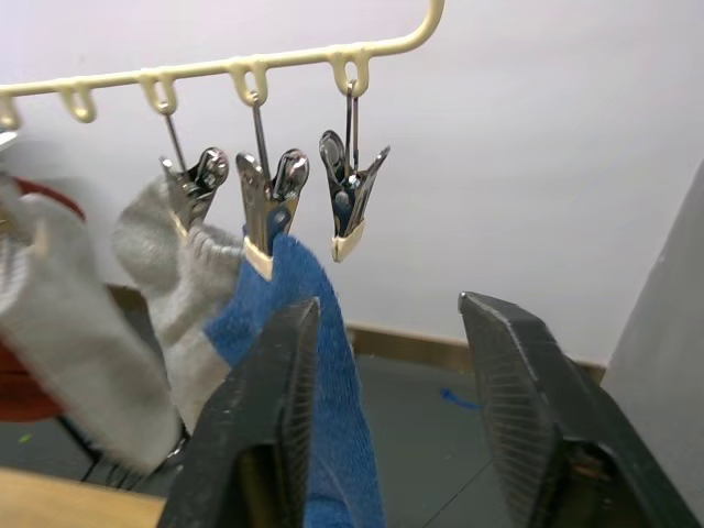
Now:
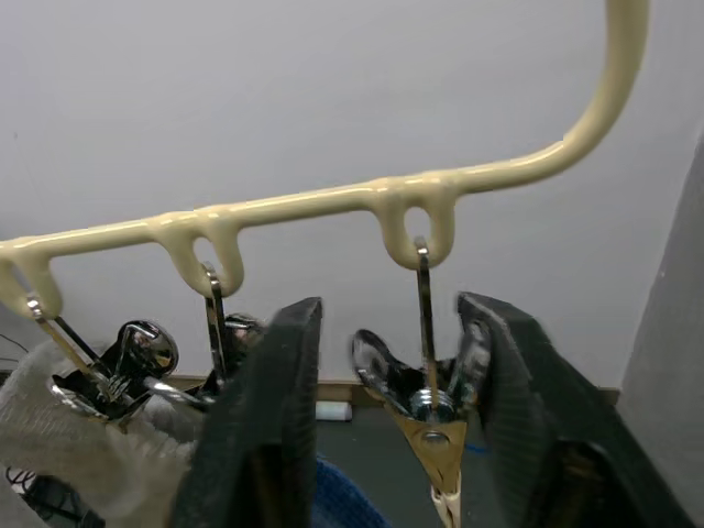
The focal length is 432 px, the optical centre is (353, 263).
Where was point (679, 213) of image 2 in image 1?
[687, 202]
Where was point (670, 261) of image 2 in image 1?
[671, 247]
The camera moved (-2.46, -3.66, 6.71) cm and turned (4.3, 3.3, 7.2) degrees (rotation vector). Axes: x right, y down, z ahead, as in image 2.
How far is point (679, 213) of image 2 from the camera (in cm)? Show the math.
Match in image 1: (687, 202)
Lens distortion: small
Without the rotation = (687, 202) rotated by (-4.3, -3.3, -7.2) degrees = (638, 199)
Disparity in x = 638 − 679 = -41 px
Pixels from centre = 638 − 353 = 285 px
Depth = (focal length × move right − pixels from centre × move ahead) / disparity = (432 × (-2.46) − 285 × 6.71) / (-41) = (-1062.72 − 1912.35) / (-41) = -2975.07 / (-41) = 72.6 cm
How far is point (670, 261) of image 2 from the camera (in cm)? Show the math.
Match in image 1: (671, 247)
Lens distortion: small
Without the rotation = (671, 247) rotated by (-4.3, -3.3, -7.2) degrees = (631, 243)
Disparity in x = 631 − 670 = -39 px
Pixels from centre = 631 − 353 = 278 px
Depth = (focal length × move right − pixels from centre × move ahead) / disparity = (432 × (-2.46) − 278 × 6.71) / (-39) = (-1062.72 − 1865.38) / (-39) = -2928.1 / (-39) = 75.1 cm
